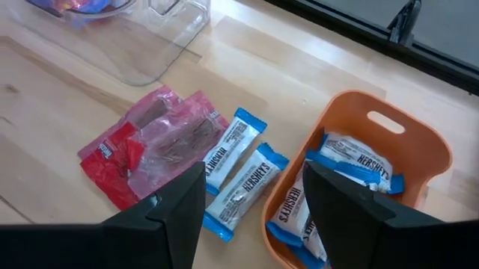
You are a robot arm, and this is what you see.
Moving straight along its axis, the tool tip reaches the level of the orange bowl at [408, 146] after 10.0cm.
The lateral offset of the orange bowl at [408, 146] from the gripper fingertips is 13.9cm right.
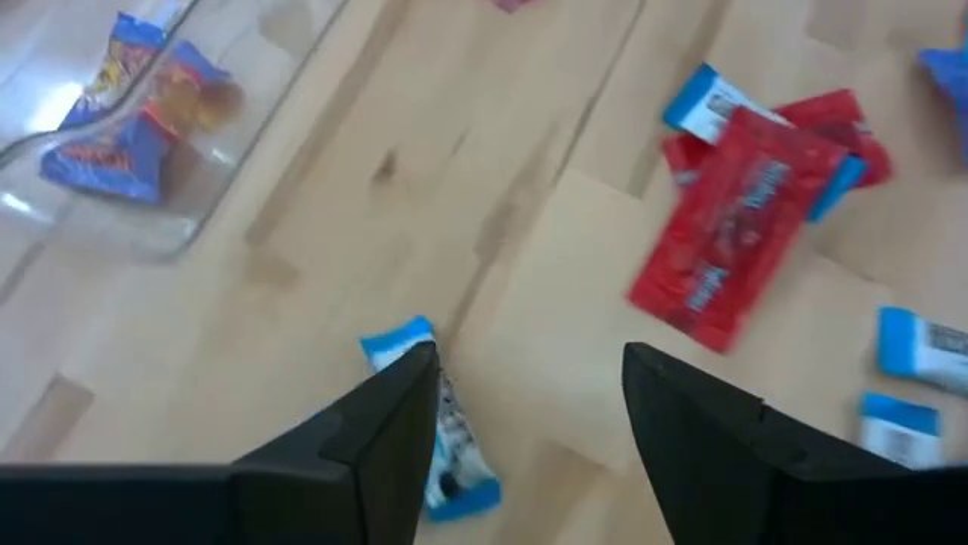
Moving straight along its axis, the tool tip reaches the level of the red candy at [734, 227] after 13.2cm.
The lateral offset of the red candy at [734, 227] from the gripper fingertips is 10.7cm right.
